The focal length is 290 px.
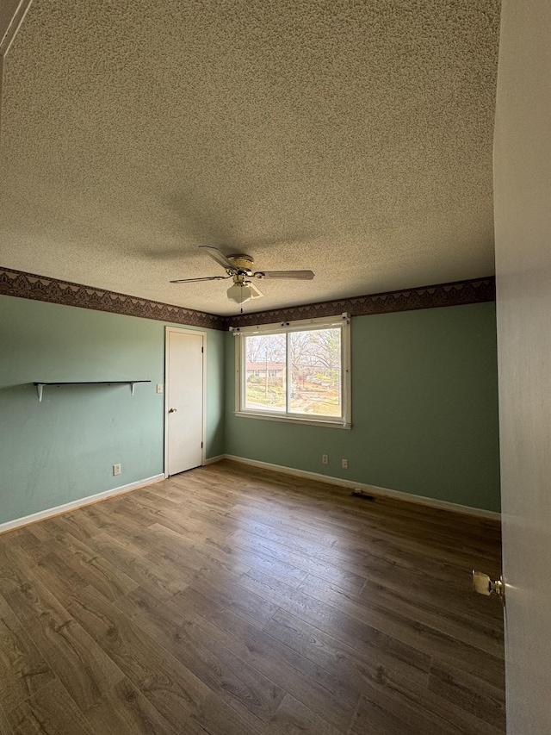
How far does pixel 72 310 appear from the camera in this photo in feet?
10.3

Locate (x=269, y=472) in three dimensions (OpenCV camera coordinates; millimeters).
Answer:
(-95, 1540, 4207)

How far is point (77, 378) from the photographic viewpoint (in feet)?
10.3

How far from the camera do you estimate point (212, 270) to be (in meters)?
2.65

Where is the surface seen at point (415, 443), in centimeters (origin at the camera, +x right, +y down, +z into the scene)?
(157, 85, 322)

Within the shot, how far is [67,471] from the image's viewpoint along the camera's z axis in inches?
121

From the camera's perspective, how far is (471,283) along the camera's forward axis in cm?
294

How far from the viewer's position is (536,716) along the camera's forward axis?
0.37 meters

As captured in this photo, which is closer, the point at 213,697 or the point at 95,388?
the point at 213,697

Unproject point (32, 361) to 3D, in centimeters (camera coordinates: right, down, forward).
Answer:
(-240, -6, 284)

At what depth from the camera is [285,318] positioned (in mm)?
4219

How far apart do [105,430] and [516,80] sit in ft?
13.0

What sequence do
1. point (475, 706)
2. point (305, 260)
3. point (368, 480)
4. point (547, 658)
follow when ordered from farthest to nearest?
point (368, 480)
point (305, 260)
point (475, 706)
point (547, 658)

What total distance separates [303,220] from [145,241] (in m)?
1.14

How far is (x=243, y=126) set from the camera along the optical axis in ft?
3.59

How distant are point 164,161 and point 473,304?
3031mm

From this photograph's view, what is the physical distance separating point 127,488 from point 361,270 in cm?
367

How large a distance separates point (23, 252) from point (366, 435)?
379cm

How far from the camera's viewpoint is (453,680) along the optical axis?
4.54 feet

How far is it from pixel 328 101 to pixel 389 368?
2842 mm

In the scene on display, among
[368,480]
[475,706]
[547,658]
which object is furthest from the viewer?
[368,480]

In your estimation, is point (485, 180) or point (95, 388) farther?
point (95, 388)

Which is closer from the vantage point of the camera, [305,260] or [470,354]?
[305,260]
